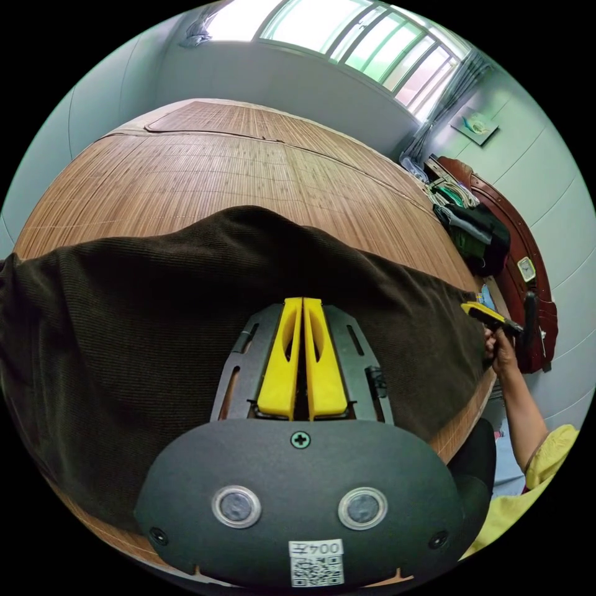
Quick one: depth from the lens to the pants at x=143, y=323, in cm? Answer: About 10.0 cm from the camera.
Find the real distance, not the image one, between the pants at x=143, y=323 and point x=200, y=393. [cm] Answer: About 6.8 cm apart.
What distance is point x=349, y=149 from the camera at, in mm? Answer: Depth: 642 mm.
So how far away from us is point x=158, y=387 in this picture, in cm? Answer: Roughly 9.1 cm.
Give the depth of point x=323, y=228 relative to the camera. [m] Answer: Estimated at 0.256 m.
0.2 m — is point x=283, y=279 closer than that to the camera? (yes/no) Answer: Yes
